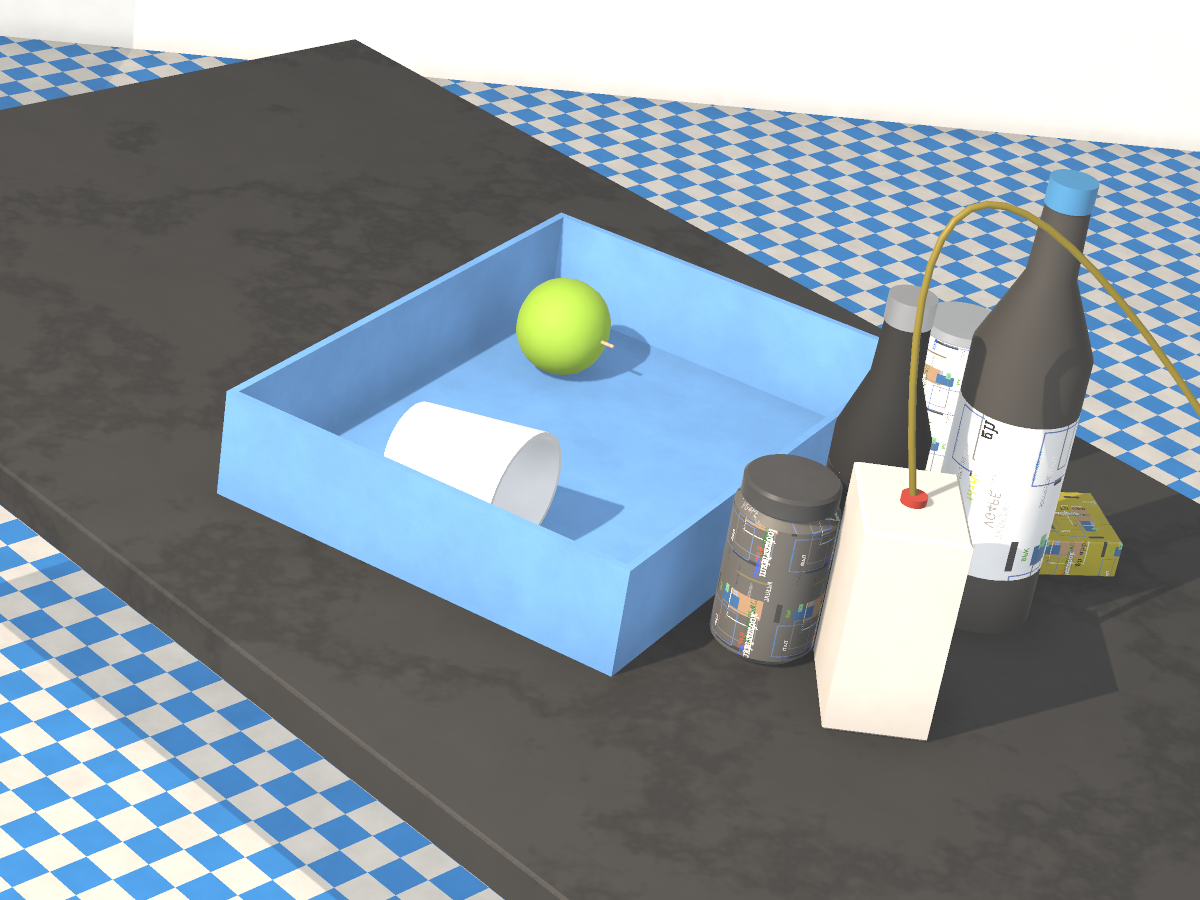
Work out how far the bottle located at (1022, 414) is from the camera's viewpoint.
1.76 m
Which is further off, the spot at pixel (985, 274) or the spot at pixel (656, 499)?
the spot at pixel (985, 274)
If I'm looking through this camera, how far away is the cup located at (480, 457)?
1.78 m
Tell me which of the spot at pixel (458, 774) and the spot at pixel (201, 419) sits nearer to the lens.
the spot at pixel (458, 774)
I'm checking: the jar located at (777, 559) further than 2 m from the camera? Answer yes or no.
no
From the camera's point of view, which is nearer: the spot at pixel (849, 661) or the spot at pixel (983, 62)?
the spot at pixel (849, 661)
Work out how far the spot at pixel (750, 497) is from the camera's viewpoint.
1.72 m
